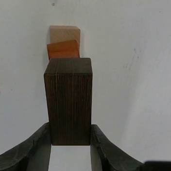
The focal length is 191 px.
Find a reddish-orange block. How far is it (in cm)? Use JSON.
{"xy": [62, 49], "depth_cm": 18.7}
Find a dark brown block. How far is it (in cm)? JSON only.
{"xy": [69, 100], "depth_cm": 12.7}
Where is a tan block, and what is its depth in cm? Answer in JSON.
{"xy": [64, 33], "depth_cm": 18.9}
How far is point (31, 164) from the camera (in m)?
0.085
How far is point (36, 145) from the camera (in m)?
0.097
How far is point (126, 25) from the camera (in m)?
0.220
